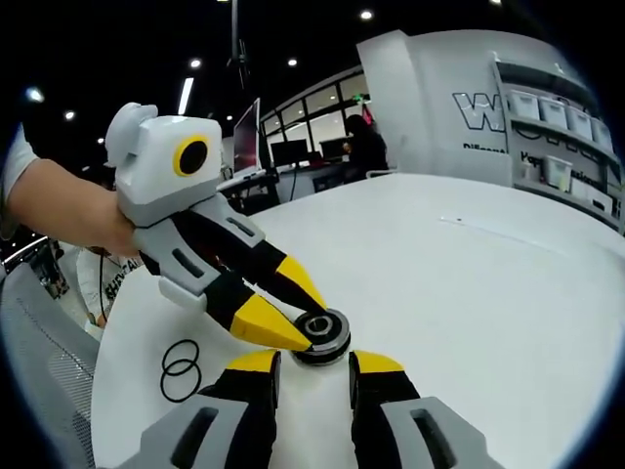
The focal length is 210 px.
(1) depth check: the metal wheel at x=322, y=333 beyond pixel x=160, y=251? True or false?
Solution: True
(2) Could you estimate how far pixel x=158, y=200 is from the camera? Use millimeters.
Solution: 95mm
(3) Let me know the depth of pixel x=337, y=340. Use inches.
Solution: 4.9in
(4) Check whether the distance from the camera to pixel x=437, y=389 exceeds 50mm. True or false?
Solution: True
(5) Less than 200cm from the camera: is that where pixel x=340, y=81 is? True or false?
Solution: False
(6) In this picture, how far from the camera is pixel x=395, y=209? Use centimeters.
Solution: 41.9cm
